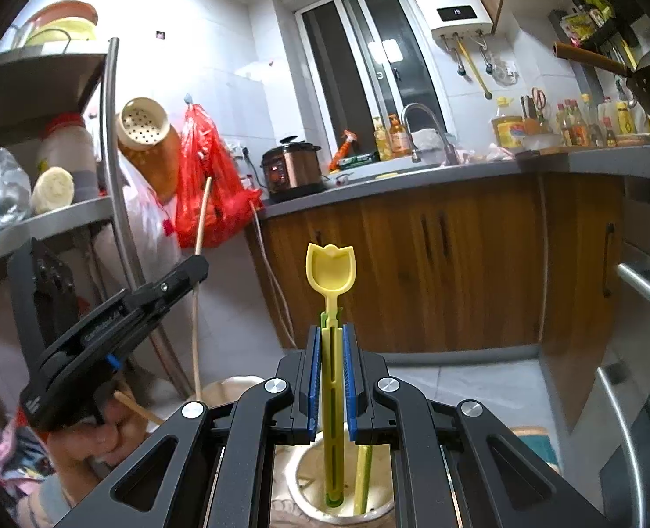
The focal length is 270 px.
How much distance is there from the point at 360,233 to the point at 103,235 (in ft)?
2.659

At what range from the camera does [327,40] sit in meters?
1.362

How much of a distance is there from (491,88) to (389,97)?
0.620m

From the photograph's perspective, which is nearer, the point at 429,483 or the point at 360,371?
the point at 429,483

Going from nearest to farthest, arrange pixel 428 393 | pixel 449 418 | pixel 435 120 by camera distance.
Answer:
pixel 449 418, pixel 428 393, pixel 435 120

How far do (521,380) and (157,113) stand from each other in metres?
1.684

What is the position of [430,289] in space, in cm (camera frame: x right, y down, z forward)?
(38.0, 9.2, 92.4)

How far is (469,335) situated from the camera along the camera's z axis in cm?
91.2

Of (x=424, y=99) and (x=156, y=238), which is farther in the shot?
(x=424, y=99)

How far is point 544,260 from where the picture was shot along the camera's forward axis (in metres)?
0.704

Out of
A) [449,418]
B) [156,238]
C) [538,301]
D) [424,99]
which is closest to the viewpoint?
[449,418]

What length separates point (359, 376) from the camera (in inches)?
3.27

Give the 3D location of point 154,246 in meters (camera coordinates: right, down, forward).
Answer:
(-0.452, -0.048, 0.615)

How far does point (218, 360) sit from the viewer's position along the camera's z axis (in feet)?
3.217

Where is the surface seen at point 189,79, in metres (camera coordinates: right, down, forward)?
(-0.617, -0.832, 0.898)

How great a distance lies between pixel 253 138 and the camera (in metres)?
1.285

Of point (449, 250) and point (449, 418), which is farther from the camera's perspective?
point (449, 250)

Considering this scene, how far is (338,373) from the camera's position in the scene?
0.363ft

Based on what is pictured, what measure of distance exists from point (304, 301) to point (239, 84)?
1211 millimetres

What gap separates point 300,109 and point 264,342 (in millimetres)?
1260

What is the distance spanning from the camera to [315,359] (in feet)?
0.310

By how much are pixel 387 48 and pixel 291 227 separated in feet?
4.318

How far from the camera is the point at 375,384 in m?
0.079
